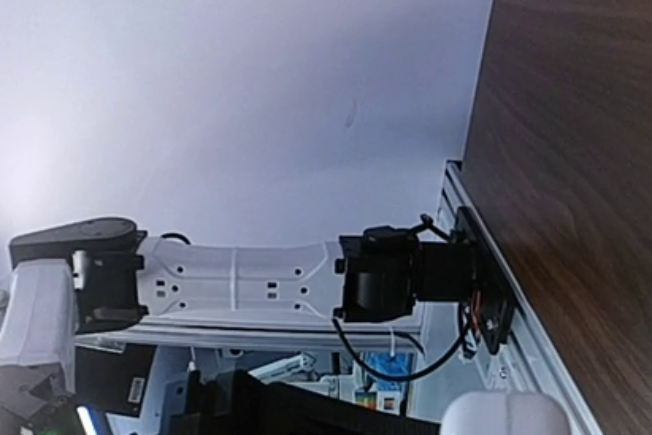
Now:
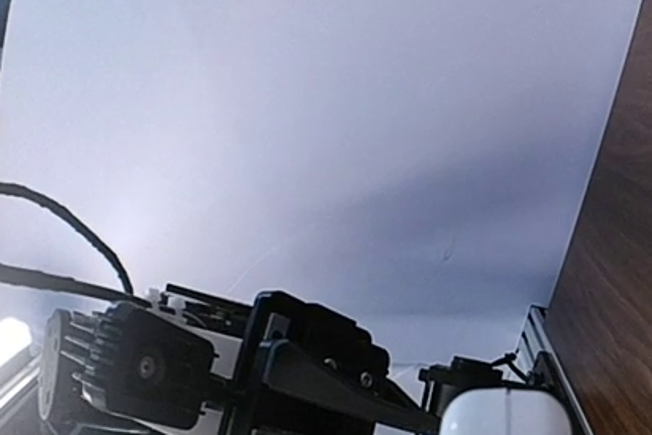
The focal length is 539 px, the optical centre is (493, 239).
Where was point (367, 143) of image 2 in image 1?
[247, 18]
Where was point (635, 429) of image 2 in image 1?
[562, 277]
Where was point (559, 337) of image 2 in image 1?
[476, 189]
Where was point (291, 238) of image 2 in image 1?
[186, 135]
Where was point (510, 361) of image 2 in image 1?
[430, 224]
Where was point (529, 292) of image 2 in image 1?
[442, 147]
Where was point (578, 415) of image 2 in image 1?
[504, 270]
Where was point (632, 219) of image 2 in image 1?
[534, 49]
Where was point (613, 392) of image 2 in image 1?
[535, 239]
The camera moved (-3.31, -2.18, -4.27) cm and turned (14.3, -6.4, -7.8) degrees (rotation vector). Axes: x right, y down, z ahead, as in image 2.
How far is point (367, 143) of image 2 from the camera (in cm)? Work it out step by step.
In image 1: (247, 18)
Lens distortion: too large to triangulate
Depth by eye ≈ 68.1 cm
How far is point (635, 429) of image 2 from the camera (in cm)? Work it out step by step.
In image 1: (562, 277)
Lens distortion: too large to triangulate
Depth by eye ≈ 41.0 cm
